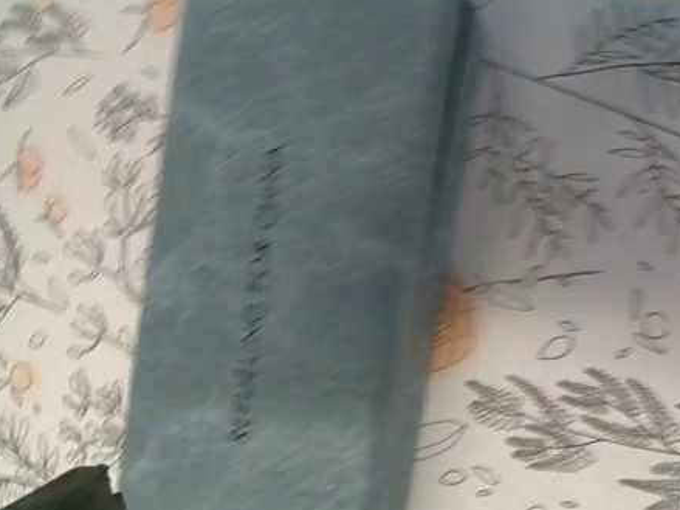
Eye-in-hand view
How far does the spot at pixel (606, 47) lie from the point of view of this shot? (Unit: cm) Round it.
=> 15
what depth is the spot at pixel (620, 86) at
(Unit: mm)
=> 153
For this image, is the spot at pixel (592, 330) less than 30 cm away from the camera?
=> yes
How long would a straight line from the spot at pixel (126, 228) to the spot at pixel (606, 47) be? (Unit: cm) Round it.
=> 15
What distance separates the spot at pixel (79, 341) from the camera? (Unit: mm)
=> 215
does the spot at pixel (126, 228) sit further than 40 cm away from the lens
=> no
